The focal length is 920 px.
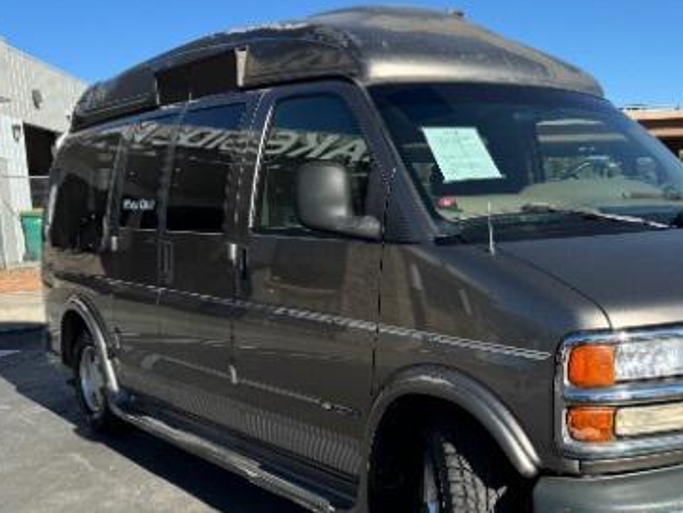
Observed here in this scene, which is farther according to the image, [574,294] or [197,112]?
[197,112]

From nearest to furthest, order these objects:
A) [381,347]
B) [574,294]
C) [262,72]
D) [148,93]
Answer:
[574,294] → [381,347] → [262,72] → [148,93]

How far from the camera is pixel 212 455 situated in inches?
184

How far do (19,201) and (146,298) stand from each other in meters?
17.4

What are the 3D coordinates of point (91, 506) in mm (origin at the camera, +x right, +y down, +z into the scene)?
(-1357, 1368, 5122)

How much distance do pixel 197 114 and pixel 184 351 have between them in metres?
1.25

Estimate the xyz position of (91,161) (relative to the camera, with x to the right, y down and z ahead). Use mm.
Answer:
(-1649, -621, 6415)

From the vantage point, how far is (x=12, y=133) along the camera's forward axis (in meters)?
22.5

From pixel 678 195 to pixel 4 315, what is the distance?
10601 millimetres

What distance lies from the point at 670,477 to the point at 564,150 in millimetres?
1714

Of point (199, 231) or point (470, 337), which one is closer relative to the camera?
point (470, 337)

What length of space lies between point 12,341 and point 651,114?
6084cm

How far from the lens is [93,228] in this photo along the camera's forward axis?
624 cm

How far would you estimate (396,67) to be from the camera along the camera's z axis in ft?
13.0

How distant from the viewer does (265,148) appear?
4338 millimetres

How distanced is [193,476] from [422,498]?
2.39m

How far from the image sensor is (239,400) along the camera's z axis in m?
4.52

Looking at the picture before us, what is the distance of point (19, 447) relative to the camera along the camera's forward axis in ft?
21.2

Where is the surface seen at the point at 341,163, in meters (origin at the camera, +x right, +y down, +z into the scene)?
(0.00, -0.38, 3.86)

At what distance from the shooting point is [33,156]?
26.6 m

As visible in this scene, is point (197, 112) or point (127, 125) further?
point (127, 125)

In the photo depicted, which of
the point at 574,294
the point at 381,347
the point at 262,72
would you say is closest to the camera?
the point at 574,294

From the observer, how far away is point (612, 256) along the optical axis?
10.2 ft
